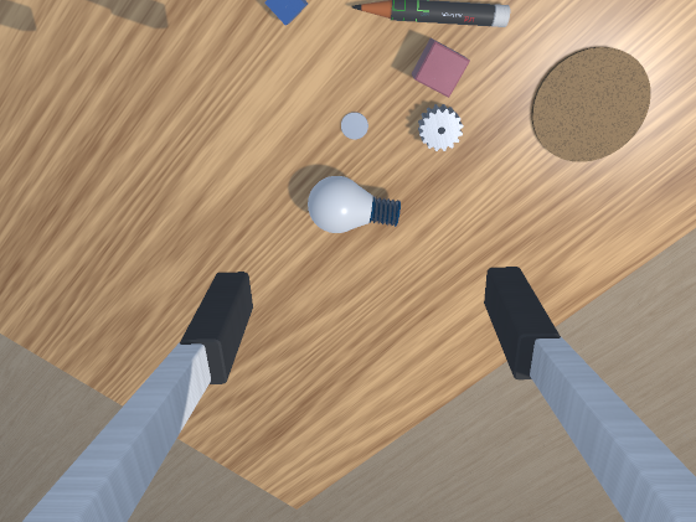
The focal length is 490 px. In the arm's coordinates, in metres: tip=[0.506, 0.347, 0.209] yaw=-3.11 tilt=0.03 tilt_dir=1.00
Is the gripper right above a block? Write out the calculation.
Block: at (285, 3)
Going straight down, the gripper lands at: (370, 97)
Gap right in the image ≈ -0.065 m
Gap up in the image ≈ 0.078 m
Image right, in the arm's axes = (cos(yaw), sin(yaw)) = (cos(-3.11), sin(-3.11)) = (-1.000, -0.032)
Image up, in the arm's axes = (-sin(yaw), cos(yaw)) = (0.032, -1.000)
Move = gap right × image right + gap up × image up = -0.065 × (-1.000, -0.032) + 0.078 × (0.032, -1.000) = (0.067, -0.076) m
Goal = tip + move = (0.506, 0.347) + (0.067, -0.076) = (0.573, 0.271) m
Length of the move = √(0.067² + (-0.076)²) = 0.101 m
Lined up (within 0.02 m)? 0.101 ≥ 0.02, so no
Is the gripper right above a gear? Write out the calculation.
Gear: at (439, 127)
Going straight down, the gripper lands at: (370, 97)
Gap right in the image ≈ 0.059 m
Gap up in the image ≈ -0.022 m
Image right, in the arm's axes = (cos(yaw), sin(yaw)) = (cos(-3.11), sin(-3.11)) = (-1.000, -0.032)
Image up, in the arm's axes = (-sin(yaw), cos(yaw)) = (0.032, -1.000)
Move = gap right × image right + gap up × image up = 0.059 × (-1.000, -0.032) + (-0.022) × (0.032, -1.000) = (-0.060, 0.020) m
Goal = tip + move = (0.506, 0.347) + (-0.060, 0.020) = (0.446, 0.367) m
Length of the move = √((-0.060)² + 0.020²) = 0.063 m
Lined up (within 0.02 m)? 0.063 ≥ 0.02, so no
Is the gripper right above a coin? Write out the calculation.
Coin: at (354, 125)
Going straight down, the gripper lands at: (370, 97)
Gap right in the image ≈ -0.015 m
Gap up in the image ≈ -0.025 m
Image right, in the arm's axes = (cos(yaw), sin(yaw)) = (cos(-3.11), sin(-3.11)) = (-1.000, -0.032)
Image up, in the arm's axes = (-sin(yaw), cos(yaw)) = (0.032, -1.000)
Move = gap right × image right + gap up × image up = -0.015 × (-1.000, -0.032) + (-0.025) × (0.032, -1.000) = (0.014, 0.025) m
Goal = tip + move = (0.506, 0.347) + (0.014, 0.025) = (0.520, 0.372) m
Length of the move = √(0.014² + 0.025²) = 0.029 m
Lined up (within 0.02 m)? 0.029 ≥ 0.02, so no
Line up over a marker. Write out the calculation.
Marker: at (439, 11)
Going straight down, the gripper lands at: (370, 97)
Gap right in the image ≈ 0.055 m
Gap up in the image ≈ 0.069 m
Image right, in the arm's axes = (cos(yaw), sin(yaw)) = (cos(-3.11), sin(-3.11)) = (-1.000, -0.032)
Image up, in the arm's axes = (-sin(yaw), cos(yaw)) = (0.032, -1.000)
Move = gap right × image right + gap up × image up = 0.055 × (-1.000, -0.032) + 0.069 × (0.032, -1.000) = (-0.053, -0.071) m
Goal = tip + move = (0.506, 0.347) + (-0.053, -0.071) = (0.453, 0.276) m
Length of the move = √((-0.053)² + (-0.071)²) = 0.089 m
Already lined up (within 0.02 m)? 0.089 ≥ 0.02, so no
